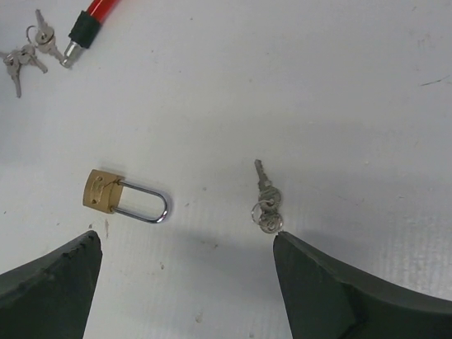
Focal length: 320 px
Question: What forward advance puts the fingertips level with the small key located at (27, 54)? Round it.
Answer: 23 centimeters more.

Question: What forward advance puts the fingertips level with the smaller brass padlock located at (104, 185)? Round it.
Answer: 8 centimeters more.

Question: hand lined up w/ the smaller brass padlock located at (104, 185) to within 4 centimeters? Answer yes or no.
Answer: No

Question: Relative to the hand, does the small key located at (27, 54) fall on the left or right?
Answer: Left.

